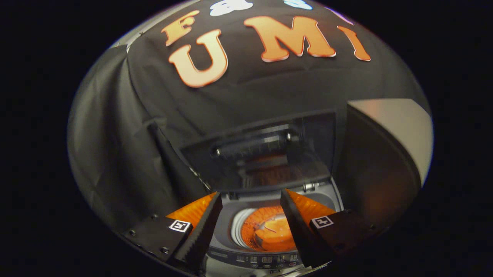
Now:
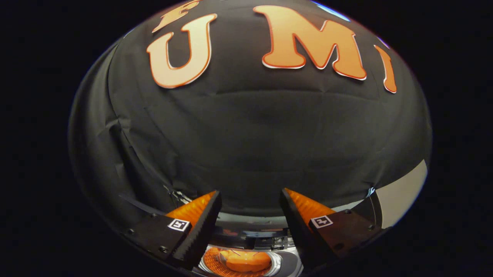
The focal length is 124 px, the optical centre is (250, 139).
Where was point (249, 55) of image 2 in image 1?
[252, 55]
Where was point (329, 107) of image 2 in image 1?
[315, 79]
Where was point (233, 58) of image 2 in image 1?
[242, 60]
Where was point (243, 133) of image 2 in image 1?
[261, 108]
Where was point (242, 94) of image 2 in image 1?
[255, 81]
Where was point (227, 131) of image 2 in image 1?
[250, 109]
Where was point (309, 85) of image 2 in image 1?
[295, 67]
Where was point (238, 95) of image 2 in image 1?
[252, 83]
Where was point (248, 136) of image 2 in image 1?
[266, 109]
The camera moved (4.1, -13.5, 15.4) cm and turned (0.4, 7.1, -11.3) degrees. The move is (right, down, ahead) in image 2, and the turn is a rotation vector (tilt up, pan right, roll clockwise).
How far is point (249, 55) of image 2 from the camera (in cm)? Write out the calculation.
In image 1: (252, 55)
Lens distortion: too large to triangulate
Depth ≈ 26.6 cm
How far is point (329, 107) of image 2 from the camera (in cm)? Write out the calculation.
In image 1: (315, 79)
Lens distortion: too large to triangulate
Depth ≈ 32.0 cm
